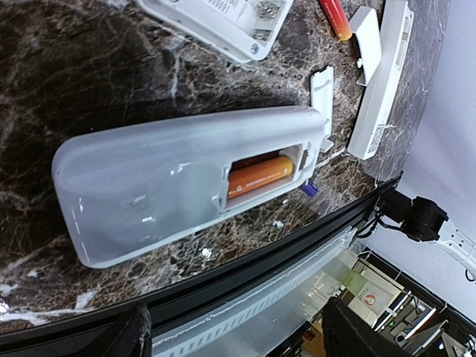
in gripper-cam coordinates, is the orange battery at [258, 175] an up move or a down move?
The answer is up.
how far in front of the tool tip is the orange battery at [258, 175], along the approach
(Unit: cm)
Approx. 4.1 centimeters.
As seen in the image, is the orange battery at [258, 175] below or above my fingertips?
In the image, the orange battery at [258, 175] is above the fingertips.
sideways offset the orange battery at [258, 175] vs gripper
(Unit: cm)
0.9 centimeters to the right or so.
